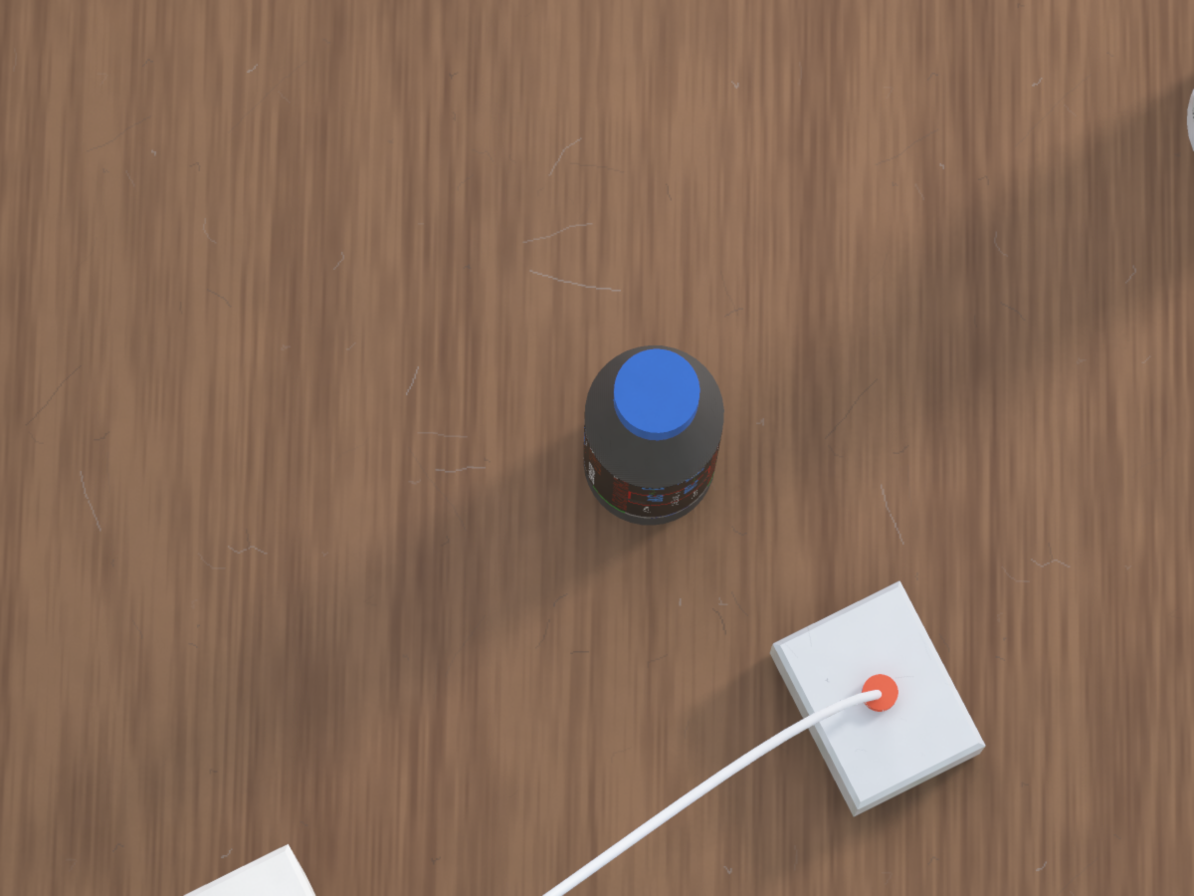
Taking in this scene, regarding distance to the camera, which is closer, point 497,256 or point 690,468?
point 690,468

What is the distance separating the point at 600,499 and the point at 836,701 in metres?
0.12

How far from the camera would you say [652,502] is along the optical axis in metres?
1.55

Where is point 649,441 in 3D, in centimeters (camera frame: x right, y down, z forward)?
(1.8, -0.2, 149.8)

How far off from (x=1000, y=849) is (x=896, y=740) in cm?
6.1

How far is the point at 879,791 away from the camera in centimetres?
155.4

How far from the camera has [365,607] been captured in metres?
1.59

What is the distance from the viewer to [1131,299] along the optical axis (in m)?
1.62

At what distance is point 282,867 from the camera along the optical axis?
4.802 feet

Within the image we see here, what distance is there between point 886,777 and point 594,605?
0.423ft

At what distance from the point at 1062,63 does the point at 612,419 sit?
0.26m

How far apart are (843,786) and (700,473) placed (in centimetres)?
13.0

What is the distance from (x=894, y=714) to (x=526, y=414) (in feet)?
0.59

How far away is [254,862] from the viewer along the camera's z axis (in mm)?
1465

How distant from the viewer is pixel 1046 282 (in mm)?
1620

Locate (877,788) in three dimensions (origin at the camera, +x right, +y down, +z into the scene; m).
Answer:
(0.102, 0.125, 1.554)

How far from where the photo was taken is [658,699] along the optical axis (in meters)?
1.59

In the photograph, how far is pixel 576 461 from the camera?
1.60 meters

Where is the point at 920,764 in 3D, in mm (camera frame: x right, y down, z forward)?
(119, 116, 1556)
